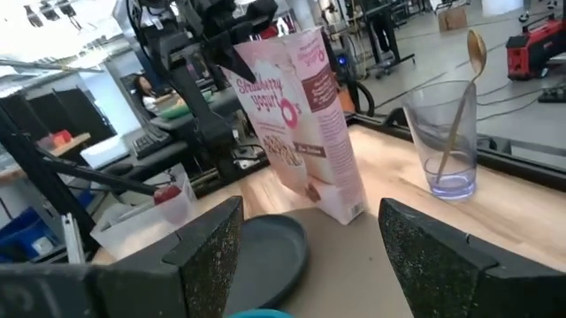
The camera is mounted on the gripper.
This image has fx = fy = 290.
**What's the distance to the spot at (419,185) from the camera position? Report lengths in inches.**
18.0 inches

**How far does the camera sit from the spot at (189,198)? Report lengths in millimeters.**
622 millimeters

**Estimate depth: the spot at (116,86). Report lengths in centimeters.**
442.5 centimeters

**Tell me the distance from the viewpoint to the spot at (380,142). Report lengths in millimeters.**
645 millimeters

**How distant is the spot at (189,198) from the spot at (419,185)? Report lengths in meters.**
0.455 meters

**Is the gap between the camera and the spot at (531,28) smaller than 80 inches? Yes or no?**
no

